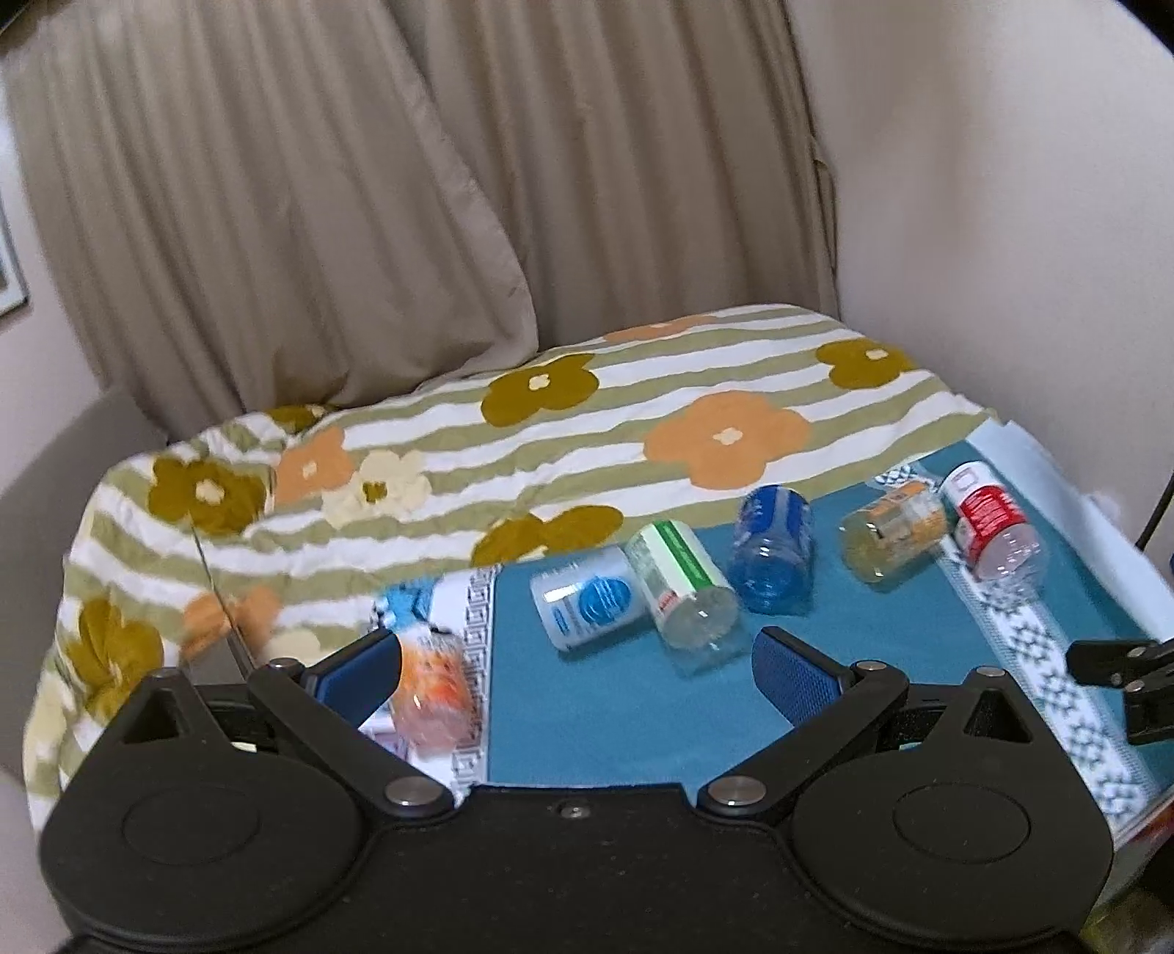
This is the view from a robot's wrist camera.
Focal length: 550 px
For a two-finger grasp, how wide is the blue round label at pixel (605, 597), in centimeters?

3.8 centimeters wide.

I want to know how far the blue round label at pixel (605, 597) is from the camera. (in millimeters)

Looks like 391 millimeters.

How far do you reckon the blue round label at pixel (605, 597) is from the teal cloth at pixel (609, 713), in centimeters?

8.4 centimeters

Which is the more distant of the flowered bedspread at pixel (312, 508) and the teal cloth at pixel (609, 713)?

The more distant is the flowered bedspread.

